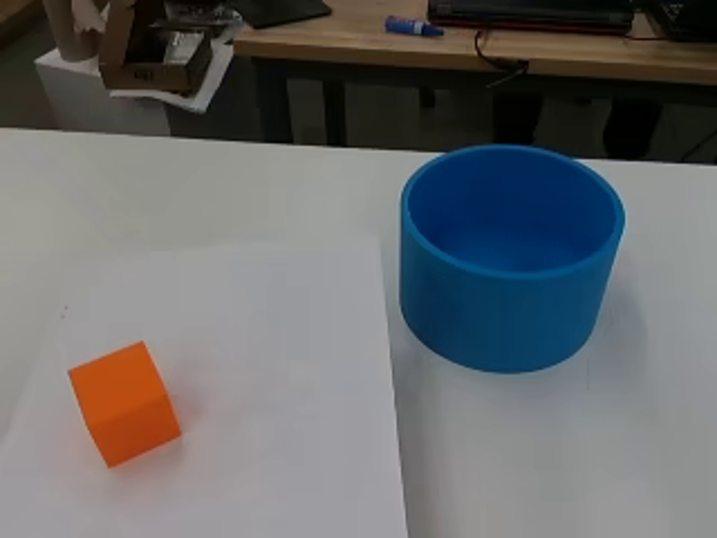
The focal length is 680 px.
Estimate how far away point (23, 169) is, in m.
0.74
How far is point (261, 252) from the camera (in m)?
0.48
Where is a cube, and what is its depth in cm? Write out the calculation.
Location: (124, 402)
Opposite edges: (104, 354), (145, 451)
Size in pixels = sqrt((145 - 104)**2 + (451 - 354)**2) = 105 px
Actual size ~ 5.6 cm
Depth = focal length * actual size / size in pixels = 680 * 5.6 / 105 = 36.3 cm
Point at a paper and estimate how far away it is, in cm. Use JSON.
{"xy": [281, 370], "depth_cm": 40.5}
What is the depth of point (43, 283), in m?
0.61
